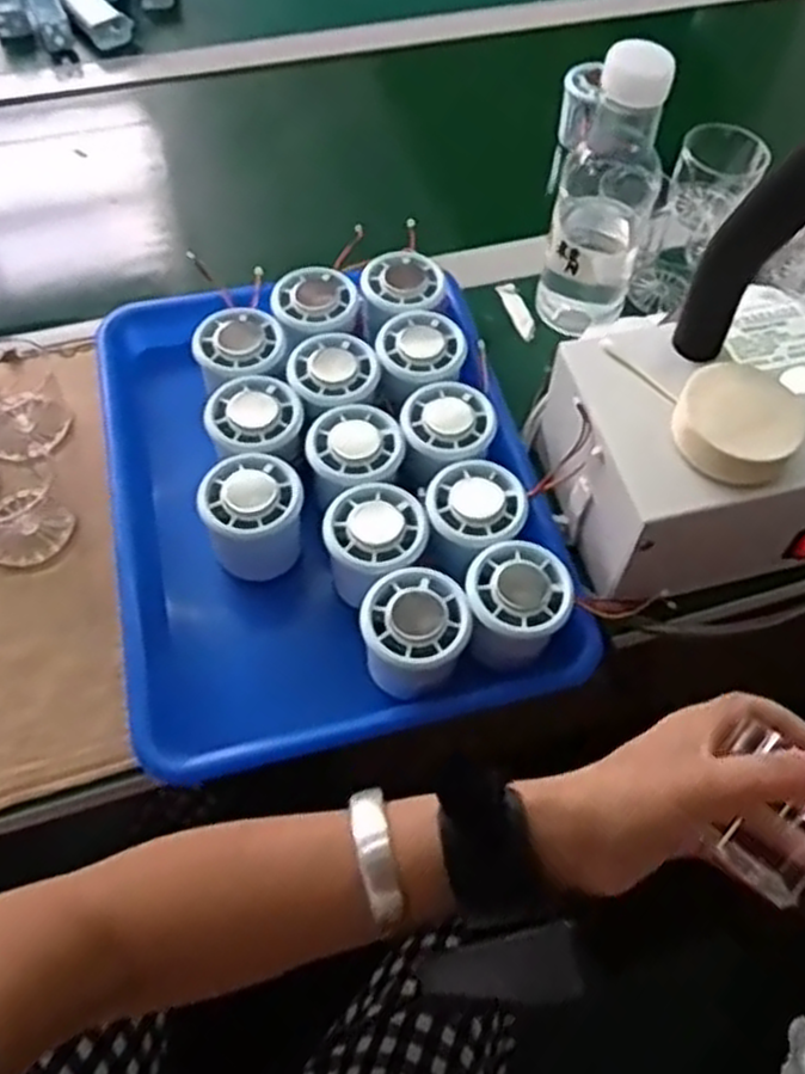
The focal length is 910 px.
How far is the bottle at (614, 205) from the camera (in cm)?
60.7
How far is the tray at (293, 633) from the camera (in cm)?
55.2
